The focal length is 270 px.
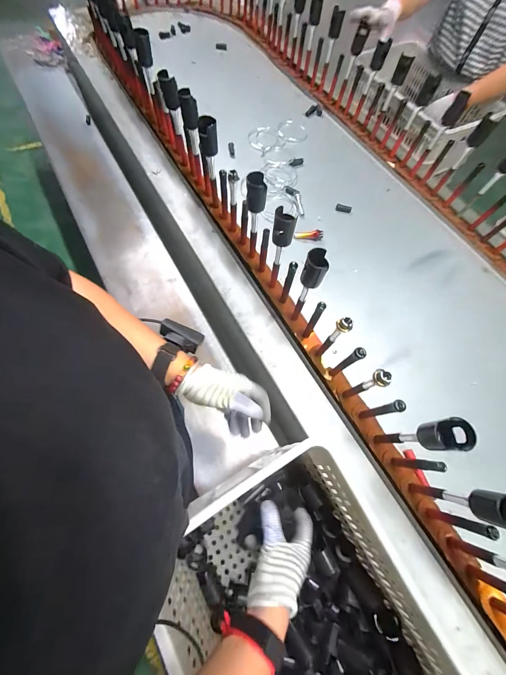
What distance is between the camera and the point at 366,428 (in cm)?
56.7

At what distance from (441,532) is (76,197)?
157.2cm

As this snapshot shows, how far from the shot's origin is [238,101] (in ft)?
4.05

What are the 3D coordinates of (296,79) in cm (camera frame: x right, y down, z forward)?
(18.8, -111.8, 116.4)

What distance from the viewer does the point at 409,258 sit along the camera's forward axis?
776mm

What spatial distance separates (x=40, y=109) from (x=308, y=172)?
1.44m

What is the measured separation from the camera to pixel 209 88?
1245mm

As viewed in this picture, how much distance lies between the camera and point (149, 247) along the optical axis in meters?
0.99

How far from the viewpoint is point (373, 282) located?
2.469 feet

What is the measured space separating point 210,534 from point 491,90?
174.2 cm

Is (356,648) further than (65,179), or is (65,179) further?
(65,179)

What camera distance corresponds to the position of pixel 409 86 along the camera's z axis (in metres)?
1.17

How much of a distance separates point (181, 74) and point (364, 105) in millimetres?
868

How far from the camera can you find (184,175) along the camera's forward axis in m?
0.87

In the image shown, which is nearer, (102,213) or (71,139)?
(102,213)

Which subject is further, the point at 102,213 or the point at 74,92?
the point at 74,92

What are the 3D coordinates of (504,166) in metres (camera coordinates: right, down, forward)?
(0.660, -0.448, 0.706)

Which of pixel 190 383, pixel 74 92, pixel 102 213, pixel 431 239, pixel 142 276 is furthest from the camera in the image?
pixel 74 92

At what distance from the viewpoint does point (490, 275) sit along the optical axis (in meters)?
0.79

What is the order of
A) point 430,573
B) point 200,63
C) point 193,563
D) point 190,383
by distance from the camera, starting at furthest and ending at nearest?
point 200,63 → point 193,563 → point 430,573 → point 190,383

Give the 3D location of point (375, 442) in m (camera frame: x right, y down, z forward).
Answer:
(0.255, 0.218, 0.561)

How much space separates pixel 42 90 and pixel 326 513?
7.125ft

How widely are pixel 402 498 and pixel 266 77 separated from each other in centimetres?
163.1
